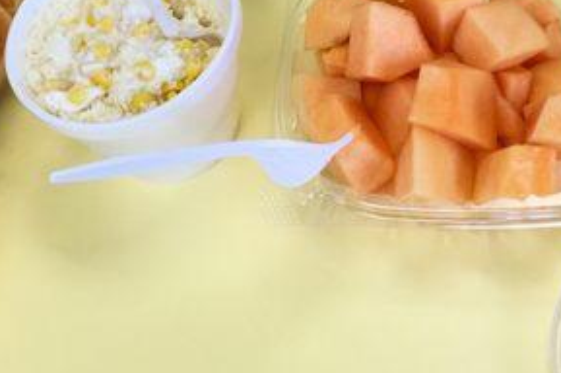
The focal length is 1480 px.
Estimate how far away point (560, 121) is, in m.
0.646
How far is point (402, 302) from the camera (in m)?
0.671
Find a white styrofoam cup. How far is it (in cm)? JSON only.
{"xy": [185, 107], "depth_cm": 68.1}
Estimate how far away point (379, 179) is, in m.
0.672
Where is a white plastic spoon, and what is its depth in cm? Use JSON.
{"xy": [264, 152], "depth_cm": 64.8}
